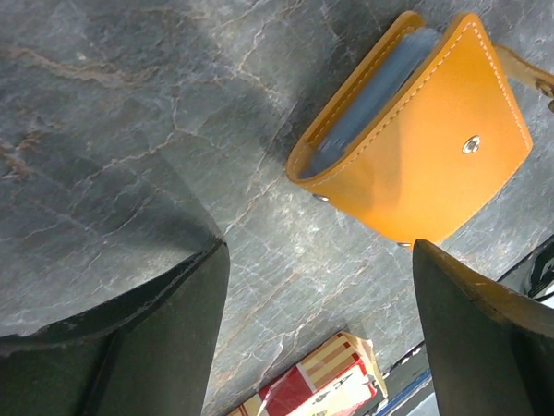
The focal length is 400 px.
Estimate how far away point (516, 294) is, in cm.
9.3
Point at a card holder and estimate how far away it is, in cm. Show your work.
Position in the image: (439, 152)
Opposite edges: (355, 218), (493, 49)
Size in the image = sqrt((493 - 355)^2 + (218 - 49)^2) = 218 px
True size: about 7.6 cm
Distance = focal length * true size / size in the image = 400 * 7.6 / 218 = 13.9 cm
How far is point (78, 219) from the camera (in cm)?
11.5
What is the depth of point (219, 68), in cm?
11.4
